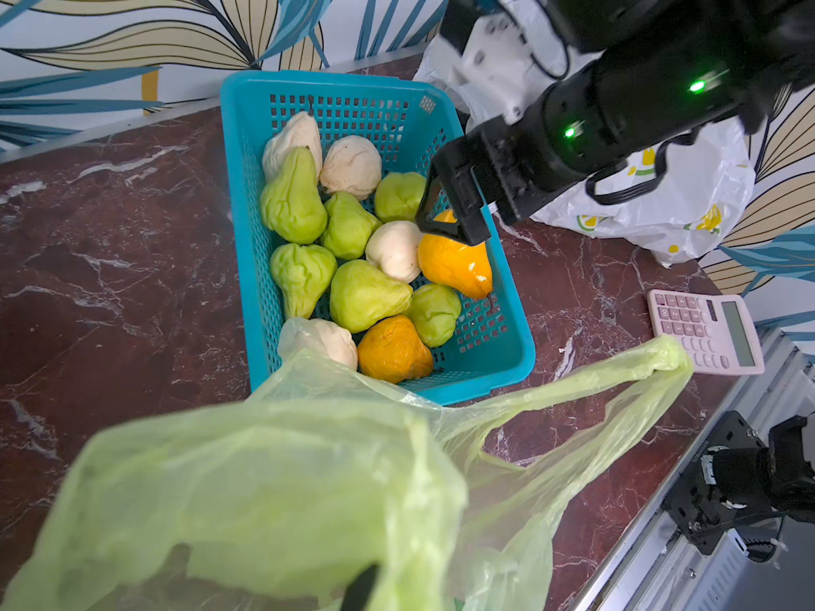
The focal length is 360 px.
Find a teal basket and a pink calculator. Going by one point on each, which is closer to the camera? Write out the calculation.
Teal basket: at (400, 114), depth ≈ 44.9 cm
Pink calculator: at (709, 322), depth ≈ 54.8 cm
Comparison: 44.9 < 54.8
Closer to the camera: teal basket
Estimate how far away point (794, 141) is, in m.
0.505
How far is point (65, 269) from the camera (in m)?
0.371
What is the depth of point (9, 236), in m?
0.367
